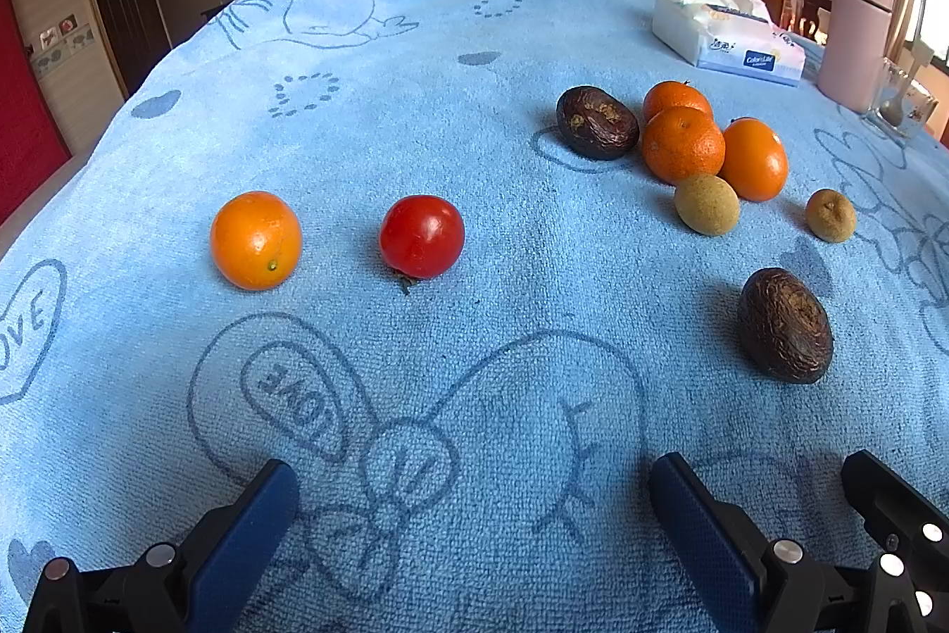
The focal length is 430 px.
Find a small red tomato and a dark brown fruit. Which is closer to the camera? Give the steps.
Small red tomato: pixel (424, 231), depth ≈ 13.4 cm
Dark brown fruit: pixel (784, 323), depth ≈ 10.8 cm
Compare the depths: 10.8 < 13.4
Closer: dark brown fruit
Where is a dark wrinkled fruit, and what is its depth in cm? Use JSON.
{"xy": [596, 126], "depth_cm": 17.6}
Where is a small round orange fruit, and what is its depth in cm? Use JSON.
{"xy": [256, 231], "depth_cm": 13.6}
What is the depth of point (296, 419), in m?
0.12
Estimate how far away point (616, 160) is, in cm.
19.0
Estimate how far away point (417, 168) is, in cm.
18.8
